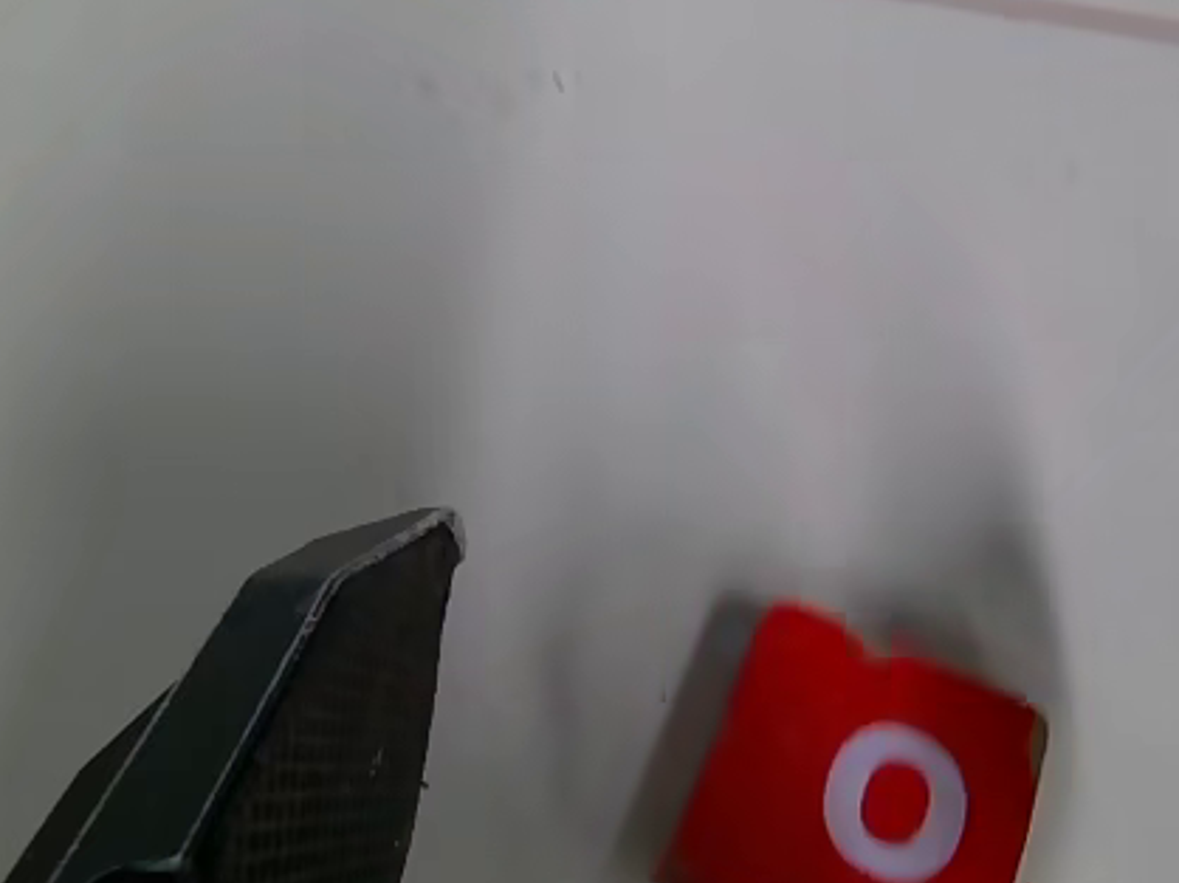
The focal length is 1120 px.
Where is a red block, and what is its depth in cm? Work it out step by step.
Pixel: (856, 816)
Endpoints: (714, 743), (1016, 868)
Span in the image = √((1016 - 714)² + (868 - 743)²) = 327 px
True span ≈ 3.3 cm
Depth = focal length · true span / span in the image = 1120 · 3.3 / 327 = 11.3 cm
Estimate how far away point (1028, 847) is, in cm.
11.4
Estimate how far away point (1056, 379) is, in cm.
14.3
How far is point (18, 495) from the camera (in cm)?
11.6
